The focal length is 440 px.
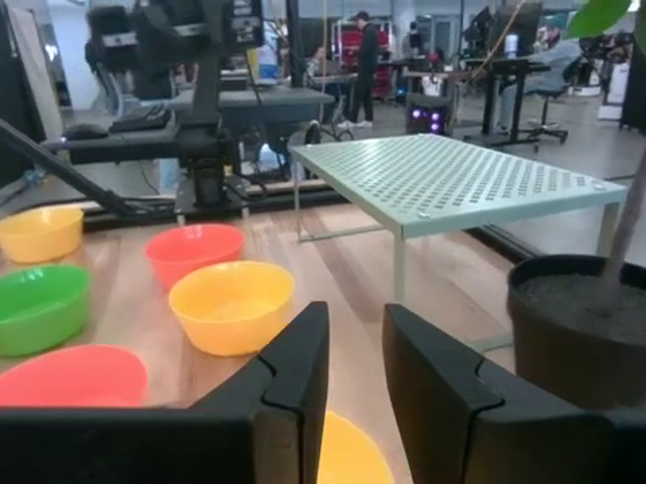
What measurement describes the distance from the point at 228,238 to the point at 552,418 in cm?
54.1

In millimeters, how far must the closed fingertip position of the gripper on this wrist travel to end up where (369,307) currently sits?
365

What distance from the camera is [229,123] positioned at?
1276 mm

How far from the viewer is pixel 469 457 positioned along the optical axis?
0.198 feet

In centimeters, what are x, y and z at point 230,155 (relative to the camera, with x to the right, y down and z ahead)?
(-15.5, -14.6, 73.1)

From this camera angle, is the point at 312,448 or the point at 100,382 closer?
the point at 312,448

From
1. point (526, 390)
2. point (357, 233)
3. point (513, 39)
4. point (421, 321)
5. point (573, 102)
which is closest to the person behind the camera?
point (526, 390)

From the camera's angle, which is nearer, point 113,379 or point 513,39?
point 113,379

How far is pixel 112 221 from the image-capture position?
0.707 metres

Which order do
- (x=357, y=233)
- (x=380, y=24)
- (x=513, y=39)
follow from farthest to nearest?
1. (x=380, y=24)
2. (x=513, y=39)
3. (x=357, y=233)

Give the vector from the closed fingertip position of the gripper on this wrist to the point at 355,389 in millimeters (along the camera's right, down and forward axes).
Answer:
(18, 100, 245)

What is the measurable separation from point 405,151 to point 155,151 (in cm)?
85.4

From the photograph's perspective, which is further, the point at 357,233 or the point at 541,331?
the point at 357,233

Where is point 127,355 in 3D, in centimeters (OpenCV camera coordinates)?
(-14.9, 8.6, 32.6)

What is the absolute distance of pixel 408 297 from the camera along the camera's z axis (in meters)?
0.484

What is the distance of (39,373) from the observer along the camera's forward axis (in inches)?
12.63

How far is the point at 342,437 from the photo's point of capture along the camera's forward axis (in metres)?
0.259

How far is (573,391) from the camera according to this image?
0.279m

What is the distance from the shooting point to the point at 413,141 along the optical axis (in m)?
0.597

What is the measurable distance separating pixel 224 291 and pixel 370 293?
16.3 cm

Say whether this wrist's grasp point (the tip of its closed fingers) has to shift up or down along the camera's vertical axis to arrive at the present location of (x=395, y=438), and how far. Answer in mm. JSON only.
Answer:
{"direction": "down", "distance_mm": 120}

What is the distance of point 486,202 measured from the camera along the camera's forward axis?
351mm

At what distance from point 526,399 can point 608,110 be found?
6.686 m

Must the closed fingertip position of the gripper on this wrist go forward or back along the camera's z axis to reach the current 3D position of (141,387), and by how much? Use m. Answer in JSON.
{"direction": "forward", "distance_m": 0.206}

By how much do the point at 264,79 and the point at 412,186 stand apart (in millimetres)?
1350

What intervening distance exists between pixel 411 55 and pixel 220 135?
4.702m

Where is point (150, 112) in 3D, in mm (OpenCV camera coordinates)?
(-560, -420, 1398)
